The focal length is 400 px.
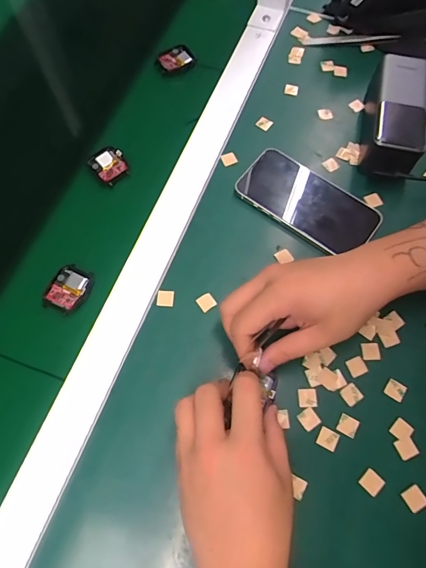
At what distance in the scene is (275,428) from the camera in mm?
320

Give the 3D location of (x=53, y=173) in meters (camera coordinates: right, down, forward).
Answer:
(-0.403, -0.279, 1.001)

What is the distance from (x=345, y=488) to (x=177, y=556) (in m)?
0.143

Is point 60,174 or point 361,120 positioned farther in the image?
point 60,174

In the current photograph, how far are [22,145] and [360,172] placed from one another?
2.650 feet

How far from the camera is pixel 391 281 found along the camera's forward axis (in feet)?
1.027

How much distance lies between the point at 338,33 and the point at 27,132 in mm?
712

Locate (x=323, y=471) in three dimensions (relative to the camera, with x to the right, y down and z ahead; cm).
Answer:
(9.1, 15.5, 32.9)

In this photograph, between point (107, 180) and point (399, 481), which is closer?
point (399, 481)

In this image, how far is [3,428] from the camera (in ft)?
2.052

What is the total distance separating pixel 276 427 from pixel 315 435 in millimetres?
42

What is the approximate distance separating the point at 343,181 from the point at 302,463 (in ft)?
0.970

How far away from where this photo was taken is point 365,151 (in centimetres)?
45.2

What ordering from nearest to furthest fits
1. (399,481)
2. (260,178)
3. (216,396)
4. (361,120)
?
(216,396) < (399,481) < (260,178) < (361,120)

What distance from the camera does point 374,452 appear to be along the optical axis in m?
0.335

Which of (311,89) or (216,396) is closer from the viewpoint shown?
(216,396)

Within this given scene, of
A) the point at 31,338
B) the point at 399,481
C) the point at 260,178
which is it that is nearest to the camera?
the point at 399,481

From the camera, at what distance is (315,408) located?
0.348 meters

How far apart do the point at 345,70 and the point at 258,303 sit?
1.205 ft

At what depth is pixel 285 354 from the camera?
0.323 meters

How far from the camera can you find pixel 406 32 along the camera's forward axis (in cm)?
50.6

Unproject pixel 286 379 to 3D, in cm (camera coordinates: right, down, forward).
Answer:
(6.6, 8.5, 35.6)

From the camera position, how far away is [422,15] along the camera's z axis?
483 mm
